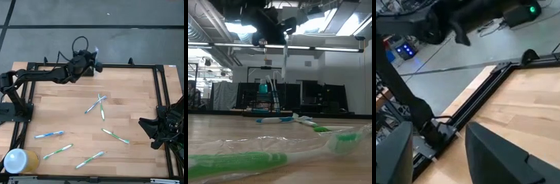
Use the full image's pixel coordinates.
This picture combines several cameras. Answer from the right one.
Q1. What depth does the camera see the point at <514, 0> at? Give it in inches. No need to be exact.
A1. 17 inches.

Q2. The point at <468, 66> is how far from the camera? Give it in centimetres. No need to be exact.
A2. 385 centimetres.

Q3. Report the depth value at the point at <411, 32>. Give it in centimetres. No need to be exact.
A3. 50 centimetres.

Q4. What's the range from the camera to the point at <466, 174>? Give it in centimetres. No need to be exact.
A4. 64 centimetres.

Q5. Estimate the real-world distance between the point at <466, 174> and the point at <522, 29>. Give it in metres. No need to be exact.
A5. 3.32 metres.

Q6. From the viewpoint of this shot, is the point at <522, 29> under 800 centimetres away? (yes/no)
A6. Yes.

